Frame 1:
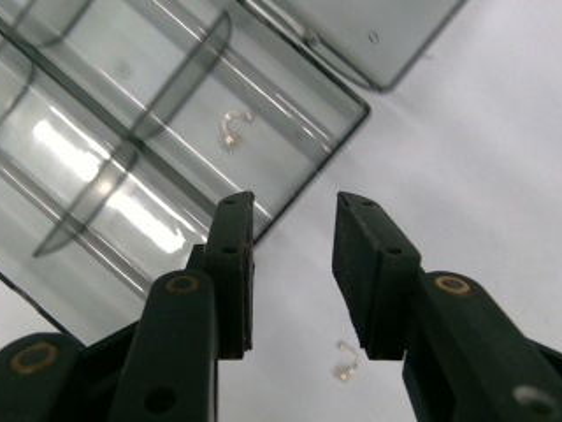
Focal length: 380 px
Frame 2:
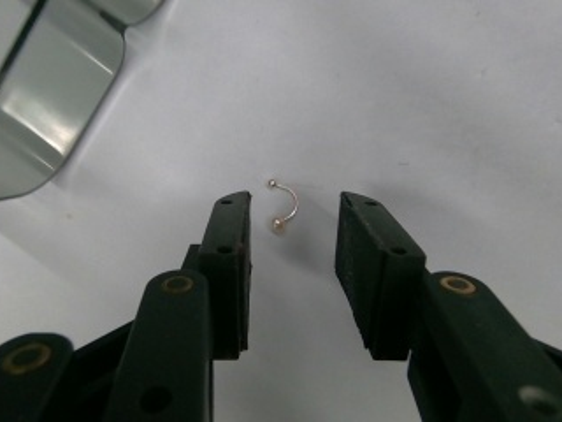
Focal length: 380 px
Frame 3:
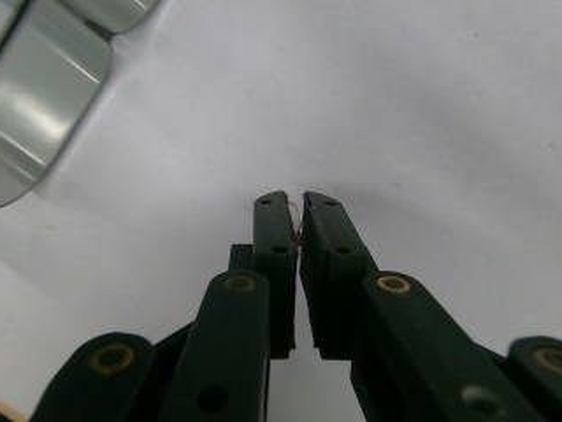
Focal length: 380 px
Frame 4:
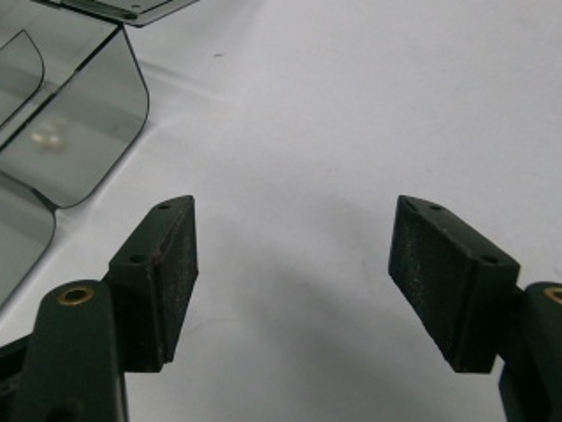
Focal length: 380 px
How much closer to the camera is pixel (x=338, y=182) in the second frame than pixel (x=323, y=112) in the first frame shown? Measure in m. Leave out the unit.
0.037
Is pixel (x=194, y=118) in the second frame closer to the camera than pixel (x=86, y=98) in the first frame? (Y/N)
Y
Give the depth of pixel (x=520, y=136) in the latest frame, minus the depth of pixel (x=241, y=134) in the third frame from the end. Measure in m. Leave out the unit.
0.036
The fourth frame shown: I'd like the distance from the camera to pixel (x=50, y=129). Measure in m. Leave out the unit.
0.115
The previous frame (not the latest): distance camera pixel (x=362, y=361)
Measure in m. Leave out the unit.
0.071
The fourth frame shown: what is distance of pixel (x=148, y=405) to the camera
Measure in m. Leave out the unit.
0.112
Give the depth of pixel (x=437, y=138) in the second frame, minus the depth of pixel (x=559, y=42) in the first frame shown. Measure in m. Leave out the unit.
-0.036
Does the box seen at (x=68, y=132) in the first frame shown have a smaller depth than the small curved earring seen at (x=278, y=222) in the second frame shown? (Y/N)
N
